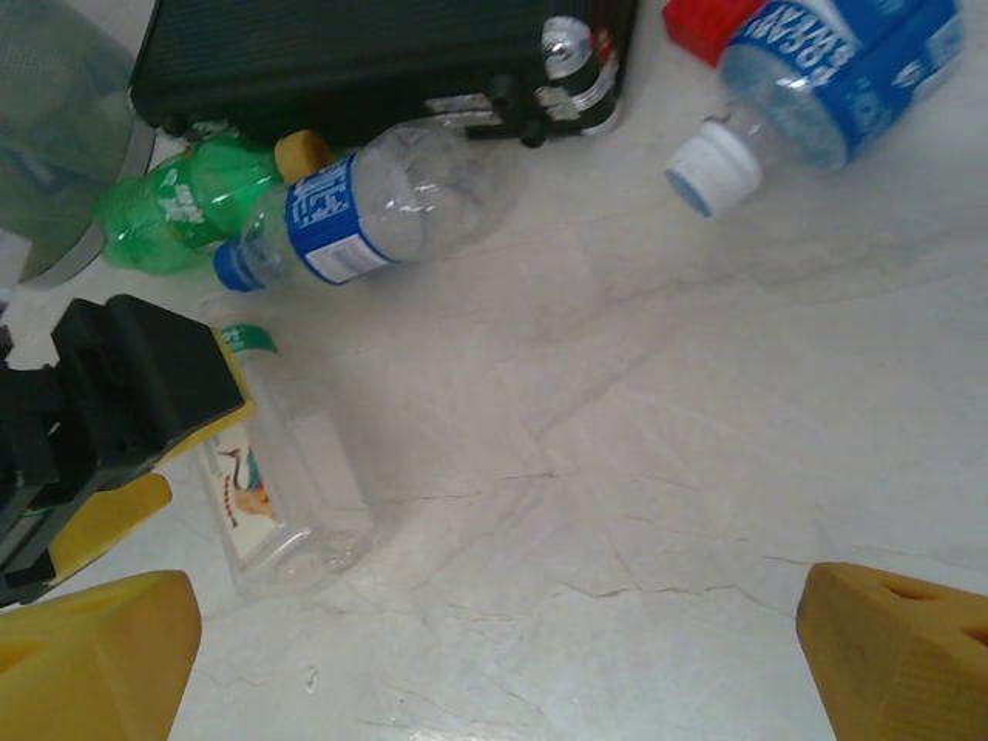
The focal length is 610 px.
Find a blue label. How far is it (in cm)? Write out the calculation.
Pixel: (331, 243)
Endpoints: (313, 174), (352, 279)
Size in pixels = sqrt((352 - 313)^2 + (279 - 174)^2) = 112 px
Physical size: about 5.2 cm
Depth = focal length * physical size / size in pixels = 610 * 5.2 / 112 = 28.3 cm
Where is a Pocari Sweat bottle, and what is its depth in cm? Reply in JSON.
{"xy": [409, 196], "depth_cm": 26.8}
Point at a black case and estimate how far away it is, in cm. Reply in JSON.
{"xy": [269, 68], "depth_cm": 31.0}
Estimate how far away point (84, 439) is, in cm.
18.1
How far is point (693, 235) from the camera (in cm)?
25.7
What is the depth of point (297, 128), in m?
0.336
